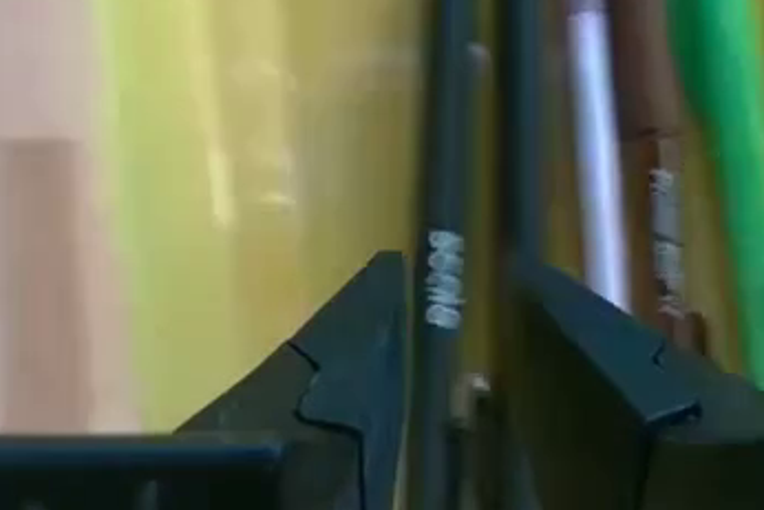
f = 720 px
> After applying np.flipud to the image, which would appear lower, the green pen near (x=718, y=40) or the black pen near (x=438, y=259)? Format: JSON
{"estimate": "the green pen"}
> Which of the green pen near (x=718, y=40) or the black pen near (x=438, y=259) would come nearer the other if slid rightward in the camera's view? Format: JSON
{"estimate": "the black pen"}
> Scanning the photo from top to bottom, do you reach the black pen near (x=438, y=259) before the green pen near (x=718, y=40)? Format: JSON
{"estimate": "no"}
